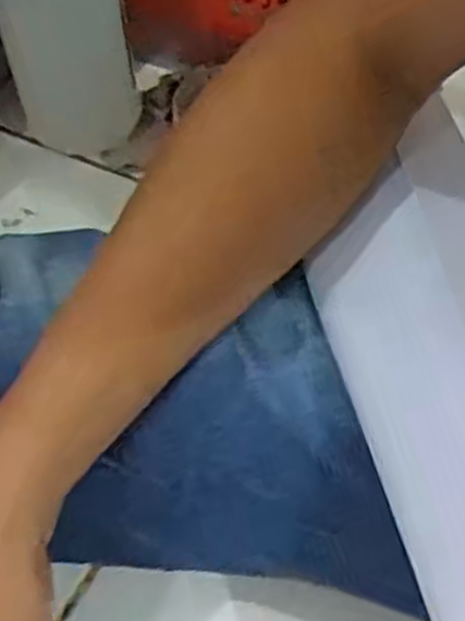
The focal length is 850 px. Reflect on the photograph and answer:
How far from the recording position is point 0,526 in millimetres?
370

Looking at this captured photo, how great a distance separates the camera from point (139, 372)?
0.366m

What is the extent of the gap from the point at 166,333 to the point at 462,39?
0.175 m

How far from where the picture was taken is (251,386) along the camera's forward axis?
1.282ft

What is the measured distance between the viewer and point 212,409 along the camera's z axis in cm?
39.1

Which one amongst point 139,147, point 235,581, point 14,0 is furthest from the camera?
point 139,147

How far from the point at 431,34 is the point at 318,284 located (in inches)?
4.77

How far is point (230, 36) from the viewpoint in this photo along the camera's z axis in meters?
0.660

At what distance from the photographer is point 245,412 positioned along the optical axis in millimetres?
391

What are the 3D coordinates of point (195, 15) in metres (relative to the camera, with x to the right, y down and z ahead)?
(-0.028, -0.222, 0.634)

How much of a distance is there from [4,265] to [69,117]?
292 mm

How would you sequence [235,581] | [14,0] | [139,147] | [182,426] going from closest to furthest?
[182,426] < [235,581] < [14,0] < [139,147]

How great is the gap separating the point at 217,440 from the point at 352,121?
0.154 m

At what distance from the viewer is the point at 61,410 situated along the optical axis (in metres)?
0.359

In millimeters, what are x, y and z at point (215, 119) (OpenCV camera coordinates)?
(-7, -80, 354)

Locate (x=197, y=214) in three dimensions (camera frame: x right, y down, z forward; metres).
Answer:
(-0.015, -0.041, 0.365)

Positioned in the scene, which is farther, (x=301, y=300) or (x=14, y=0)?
(x=14, y=0)

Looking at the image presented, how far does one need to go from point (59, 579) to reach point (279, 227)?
0.723ft

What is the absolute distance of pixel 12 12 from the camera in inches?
23.33

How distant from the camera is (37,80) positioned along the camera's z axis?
2.156 ft

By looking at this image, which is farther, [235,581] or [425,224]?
[235,581]

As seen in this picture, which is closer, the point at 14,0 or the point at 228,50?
the point at 14,0
